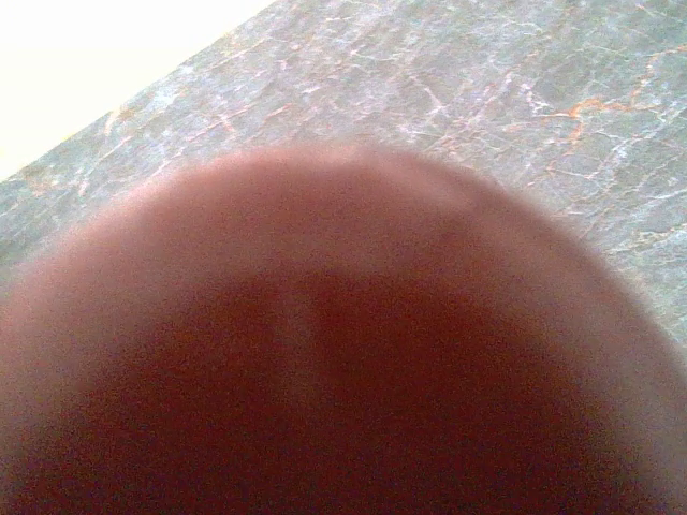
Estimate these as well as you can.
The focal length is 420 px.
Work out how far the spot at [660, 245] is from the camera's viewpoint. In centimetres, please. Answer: 19.8
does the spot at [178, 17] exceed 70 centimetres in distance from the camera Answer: no
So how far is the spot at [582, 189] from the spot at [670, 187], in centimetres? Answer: 3.8
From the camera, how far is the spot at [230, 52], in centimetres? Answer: 39.0
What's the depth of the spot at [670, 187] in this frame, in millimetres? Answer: 205
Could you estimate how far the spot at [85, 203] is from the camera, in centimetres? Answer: 39.2
